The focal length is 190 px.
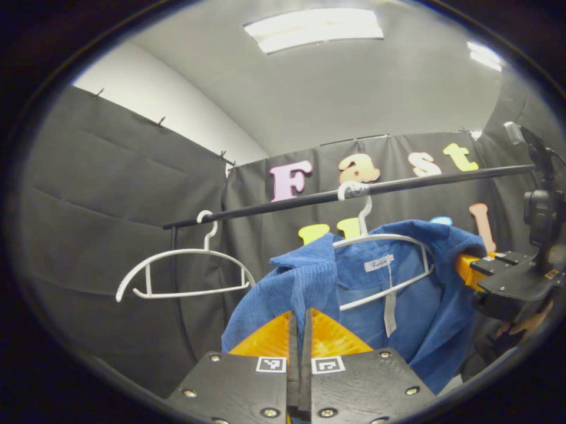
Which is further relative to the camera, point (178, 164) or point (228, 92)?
point (228, 92)

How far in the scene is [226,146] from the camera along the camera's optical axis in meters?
2.022

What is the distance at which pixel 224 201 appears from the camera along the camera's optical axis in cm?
127.3

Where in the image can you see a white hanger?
(383, 237)

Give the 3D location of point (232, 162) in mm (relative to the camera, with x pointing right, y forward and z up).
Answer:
(-448, 1550, 491)

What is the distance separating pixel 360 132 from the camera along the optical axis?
2.307 m

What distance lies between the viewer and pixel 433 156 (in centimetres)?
73.2

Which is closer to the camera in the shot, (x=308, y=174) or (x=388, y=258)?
(x=388, y=258)

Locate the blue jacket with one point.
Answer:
(318, 282)

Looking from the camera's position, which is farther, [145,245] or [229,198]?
[229,198]

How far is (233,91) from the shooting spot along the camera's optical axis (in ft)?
5.877

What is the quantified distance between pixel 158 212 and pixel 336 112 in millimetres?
2293

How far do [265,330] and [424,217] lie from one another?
32.49 inches

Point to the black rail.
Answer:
[389, 187]

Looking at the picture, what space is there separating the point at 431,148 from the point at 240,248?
129.7cm

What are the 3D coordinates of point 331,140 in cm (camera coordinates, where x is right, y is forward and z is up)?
(71.7, 261.7, 124.5)

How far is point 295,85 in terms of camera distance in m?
1.685

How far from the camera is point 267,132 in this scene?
258.7 centimetres

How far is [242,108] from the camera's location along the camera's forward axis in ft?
6.850

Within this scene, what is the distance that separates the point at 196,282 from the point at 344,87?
2.444 m
